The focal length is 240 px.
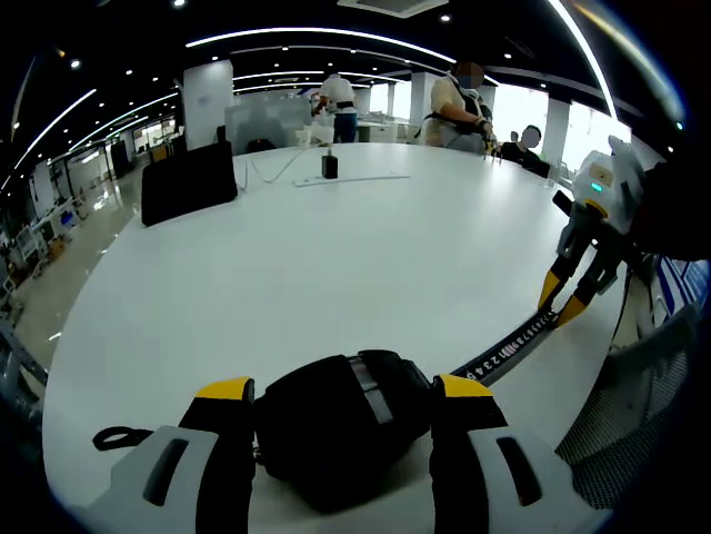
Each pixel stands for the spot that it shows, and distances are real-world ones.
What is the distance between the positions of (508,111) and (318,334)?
20.356 ft

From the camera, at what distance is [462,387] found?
86mm

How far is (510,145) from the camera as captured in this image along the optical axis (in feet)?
5.23

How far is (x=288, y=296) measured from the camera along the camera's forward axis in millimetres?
232

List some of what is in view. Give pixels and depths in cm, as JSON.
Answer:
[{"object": "tape measure", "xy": [339, 428], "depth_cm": 6.5}]

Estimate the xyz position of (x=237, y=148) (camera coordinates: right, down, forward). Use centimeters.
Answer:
(-55.4, -59.8, 94.7)

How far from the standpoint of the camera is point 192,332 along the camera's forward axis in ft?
0.61

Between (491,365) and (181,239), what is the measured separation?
0.45m

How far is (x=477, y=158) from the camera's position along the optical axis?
1.11m

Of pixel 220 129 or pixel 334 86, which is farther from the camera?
pixel 220 129

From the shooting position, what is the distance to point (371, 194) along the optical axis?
0.47m

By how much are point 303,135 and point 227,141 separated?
0.56 meters

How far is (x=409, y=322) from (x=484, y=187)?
1.993 ft

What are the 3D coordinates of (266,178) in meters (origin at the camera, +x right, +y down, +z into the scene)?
(-0.219, -0.239, 0.553)

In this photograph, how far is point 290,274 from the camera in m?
0.26

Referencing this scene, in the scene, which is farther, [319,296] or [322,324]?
[319,296]

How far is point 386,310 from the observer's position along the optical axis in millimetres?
222

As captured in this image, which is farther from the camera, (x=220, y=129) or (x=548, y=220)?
(x=220, y=129)
